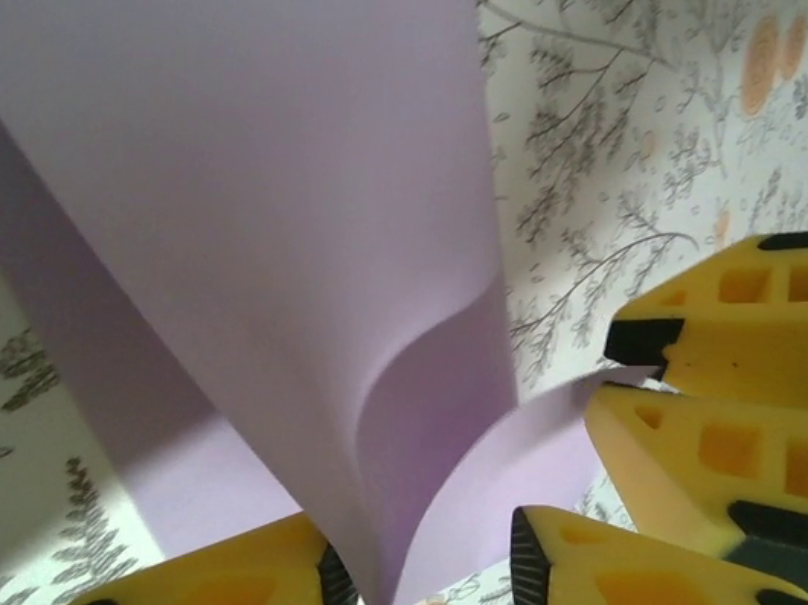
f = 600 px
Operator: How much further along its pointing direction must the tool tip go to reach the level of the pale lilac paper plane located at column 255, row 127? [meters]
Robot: 0.032 m.
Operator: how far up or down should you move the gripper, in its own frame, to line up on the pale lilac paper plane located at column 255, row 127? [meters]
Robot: You'd move 0.057 m up.
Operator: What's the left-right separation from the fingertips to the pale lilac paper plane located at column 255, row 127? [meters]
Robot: Best guess: 0.030 m left.
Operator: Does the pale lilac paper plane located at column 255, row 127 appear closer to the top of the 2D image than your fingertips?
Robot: Yes.
